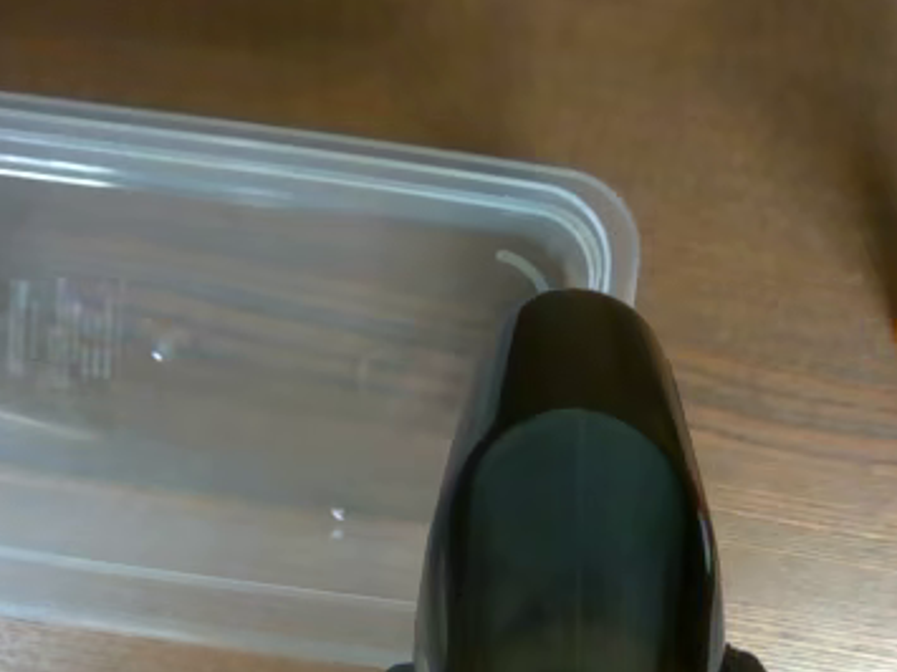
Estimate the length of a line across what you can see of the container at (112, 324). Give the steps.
Real size ≈ 19.7 cm
Edge pixels: (121, 631), (188, 120)
Size in the image = √((188 − 121)² + (631 − 120)²) = 515 px
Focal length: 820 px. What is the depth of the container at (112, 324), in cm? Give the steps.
Distance = focal length × real size ÷ size in the image = 820 × 19.7 ÷ 515 = 31.4 cm
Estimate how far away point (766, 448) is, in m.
0.30
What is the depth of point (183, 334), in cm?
30.4
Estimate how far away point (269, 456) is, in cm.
30.9
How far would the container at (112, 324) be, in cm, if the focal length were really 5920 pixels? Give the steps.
Distance = focal length × real size ÷ size in the image = 5920 × 19.7 ÷ 515 = 226.5 cm
